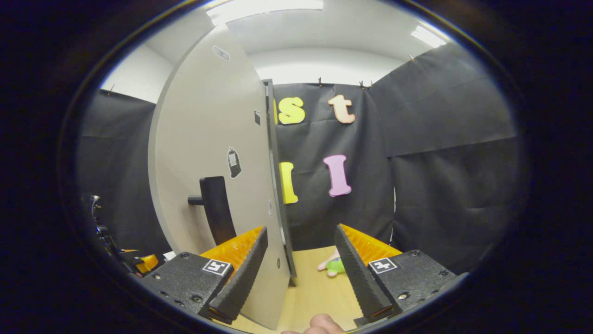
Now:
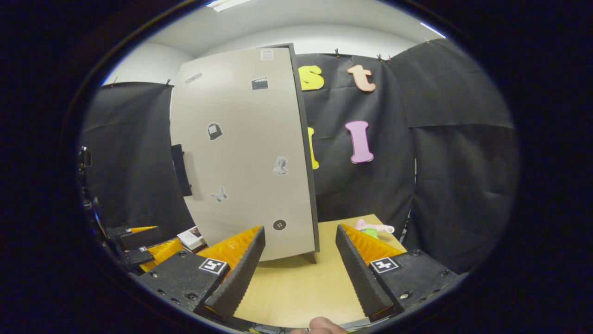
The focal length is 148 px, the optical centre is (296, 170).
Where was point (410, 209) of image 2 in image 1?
[392, 234]
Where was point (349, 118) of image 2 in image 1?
[328, 152]
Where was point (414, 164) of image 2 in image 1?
[393, 192]
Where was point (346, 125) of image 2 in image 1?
[325, 159]
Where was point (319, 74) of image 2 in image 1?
[301, 106]
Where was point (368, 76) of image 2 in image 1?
[348, 106]
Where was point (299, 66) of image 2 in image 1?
[280, 97]
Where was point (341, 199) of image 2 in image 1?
[320, 229]
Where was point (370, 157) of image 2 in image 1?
[348, 189]
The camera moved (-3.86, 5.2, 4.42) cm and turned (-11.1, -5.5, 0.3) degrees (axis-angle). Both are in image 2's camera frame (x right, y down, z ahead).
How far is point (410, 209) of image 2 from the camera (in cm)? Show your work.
In image 1: (392, 234)
Lens distortion: too large to triangulate
Depth ≈ 81.7 cm
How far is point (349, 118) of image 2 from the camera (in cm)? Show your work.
In image 1: (328, 152)
Lens distortion: too large to triangulate
Depth ≈ 78.8 cm
